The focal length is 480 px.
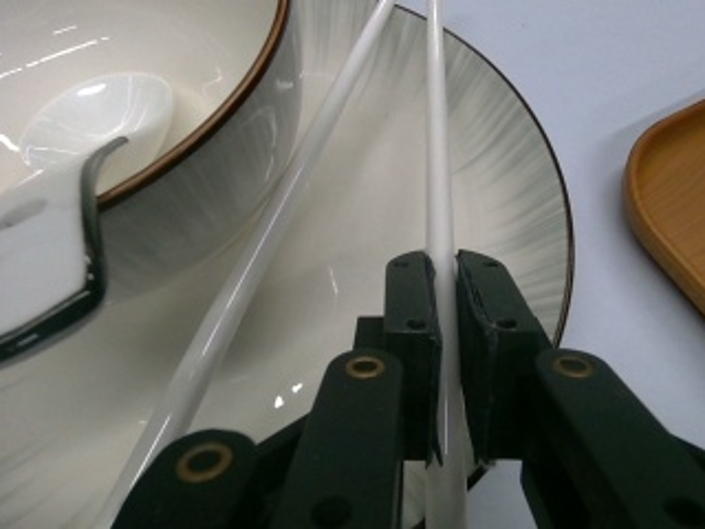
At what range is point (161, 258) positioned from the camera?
0.093 metres

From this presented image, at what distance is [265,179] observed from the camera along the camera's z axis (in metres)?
0.106

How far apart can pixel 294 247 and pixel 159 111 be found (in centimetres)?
5.5

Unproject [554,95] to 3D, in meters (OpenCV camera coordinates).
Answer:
(0.076, -0.063, 0.173)

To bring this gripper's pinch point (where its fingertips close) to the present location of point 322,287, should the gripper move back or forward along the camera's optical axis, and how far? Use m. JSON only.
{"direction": "forward", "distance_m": 0.026}

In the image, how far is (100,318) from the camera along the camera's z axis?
139 mm

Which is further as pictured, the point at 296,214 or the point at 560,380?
the point at 296,214

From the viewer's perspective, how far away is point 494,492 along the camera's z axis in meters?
0.116

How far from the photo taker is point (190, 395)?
11.3cm

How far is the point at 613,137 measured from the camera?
162mm

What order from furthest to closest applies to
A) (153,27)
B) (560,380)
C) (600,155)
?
1. (600,155)
2. (153,27)
3. (560,380)

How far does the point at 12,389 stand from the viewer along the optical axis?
128mm

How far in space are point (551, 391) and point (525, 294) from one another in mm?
56

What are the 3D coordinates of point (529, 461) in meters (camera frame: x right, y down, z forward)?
(0.028, 0.031, 0.072)

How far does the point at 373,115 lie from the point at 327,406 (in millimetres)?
120

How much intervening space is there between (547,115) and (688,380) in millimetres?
100

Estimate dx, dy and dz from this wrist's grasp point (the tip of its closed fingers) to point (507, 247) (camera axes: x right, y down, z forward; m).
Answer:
(0.023, -0.012, 0.015)

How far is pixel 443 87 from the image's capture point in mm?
145

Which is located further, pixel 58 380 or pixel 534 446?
pixel 58 380

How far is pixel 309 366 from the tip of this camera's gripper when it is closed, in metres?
0.040

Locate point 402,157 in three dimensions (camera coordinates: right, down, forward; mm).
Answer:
(16, -35, 154)

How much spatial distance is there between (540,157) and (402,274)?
0.193 ft

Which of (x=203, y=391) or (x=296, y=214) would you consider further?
(x=296, y=214)

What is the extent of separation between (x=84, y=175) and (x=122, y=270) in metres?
0.023

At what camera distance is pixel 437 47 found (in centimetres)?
14.4

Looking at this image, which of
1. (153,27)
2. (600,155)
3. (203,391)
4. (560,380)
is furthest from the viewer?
(600,155)

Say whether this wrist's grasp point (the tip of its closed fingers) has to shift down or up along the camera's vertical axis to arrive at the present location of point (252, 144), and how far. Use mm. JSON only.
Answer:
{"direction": "up", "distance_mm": 30}
